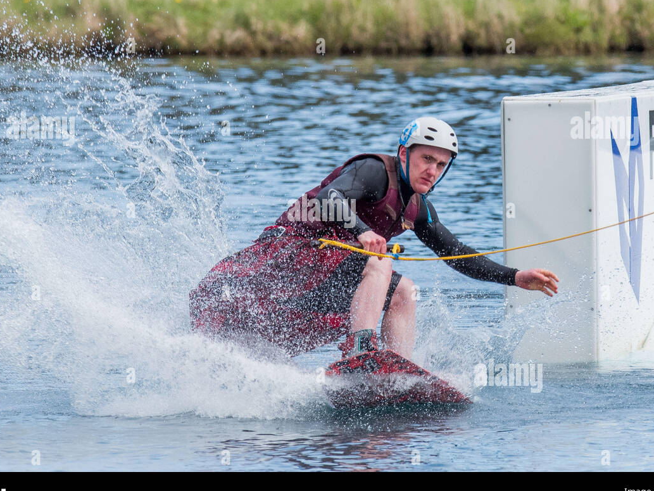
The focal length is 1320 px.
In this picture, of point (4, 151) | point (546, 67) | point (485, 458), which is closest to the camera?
point (485, 458)

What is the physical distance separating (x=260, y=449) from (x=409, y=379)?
103 cm

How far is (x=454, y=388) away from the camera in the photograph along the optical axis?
7.25m

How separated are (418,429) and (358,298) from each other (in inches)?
29.4

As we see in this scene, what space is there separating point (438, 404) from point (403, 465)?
47.8 inches

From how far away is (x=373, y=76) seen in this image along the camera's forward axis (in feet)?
82.1

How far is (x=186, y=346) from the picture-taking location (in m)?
7.33

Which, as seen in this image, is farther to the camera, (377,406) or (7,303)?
(7,303)

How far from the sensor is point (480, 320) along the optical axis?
919cm

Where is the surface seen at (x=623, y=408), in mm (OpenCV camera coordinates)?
(1610, 886, 7155)

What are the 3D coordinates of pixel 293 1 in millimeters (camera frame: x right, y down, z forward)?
(-739, -5368, 28992)

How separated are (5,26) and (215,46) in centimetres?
438

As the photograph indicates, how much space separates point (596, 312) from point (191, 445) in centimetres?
274

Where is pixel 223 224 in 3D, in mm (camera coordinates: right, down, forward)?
(-710, -144, 9059)

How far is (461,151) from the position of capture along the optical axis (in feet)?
58.2

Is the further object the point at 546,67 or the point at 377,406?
the point at 546,67

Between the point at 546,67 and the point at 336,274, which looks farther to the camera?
the point at 546,67

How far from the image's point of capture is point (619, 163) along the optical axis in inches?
311

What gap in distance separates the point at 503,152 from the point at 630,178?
80 cm

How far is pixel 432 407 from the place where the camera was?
7236 millimetres

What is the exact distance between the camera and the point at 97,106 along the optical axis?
2204cm

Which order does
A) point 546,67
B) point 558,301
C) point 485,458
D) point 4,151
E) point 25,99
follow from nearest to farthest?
1. point 485,458
2. point 558,301
3. point 4,151
4. point 25,99
5. point 546,67

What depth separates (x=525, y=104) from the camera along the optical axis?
308 inches
